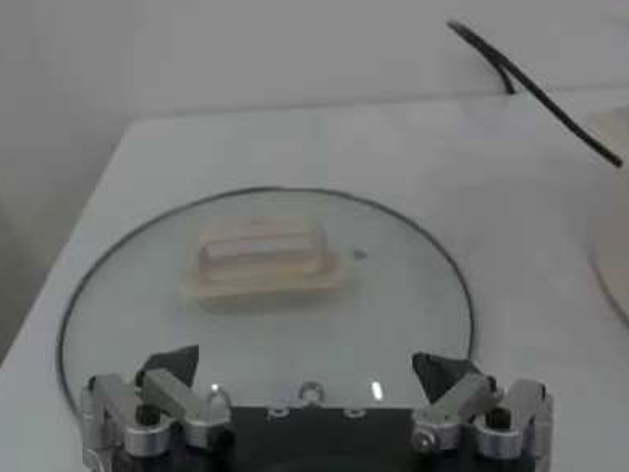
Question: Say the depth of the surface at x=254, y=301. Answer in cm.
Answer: 36.6

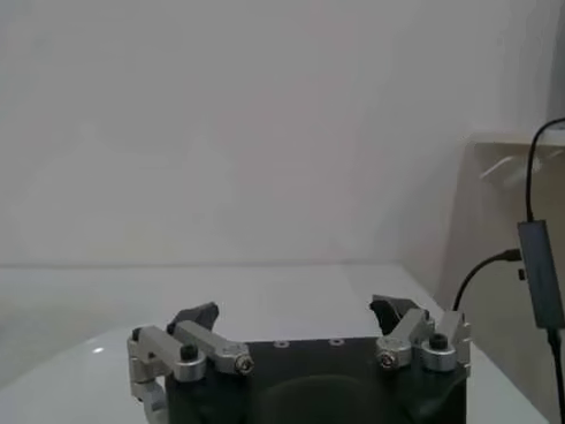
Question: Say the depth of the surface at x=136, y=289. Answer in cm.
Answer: 55.4

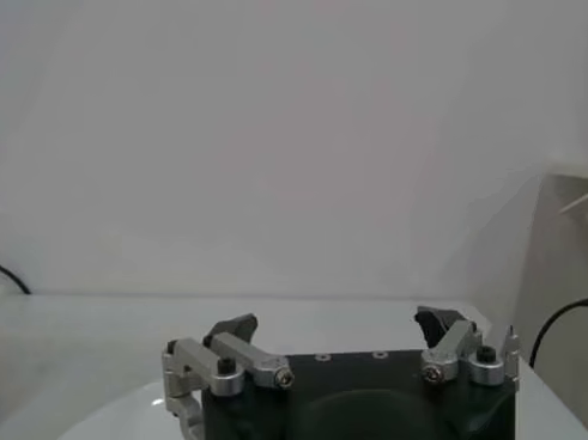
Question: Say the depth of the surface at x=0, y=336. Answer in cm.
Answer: 53.2

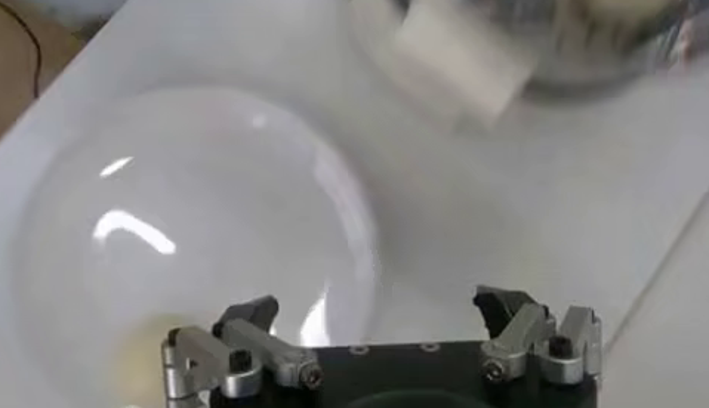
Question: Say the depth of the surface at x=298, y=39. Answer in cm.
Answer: 46.4

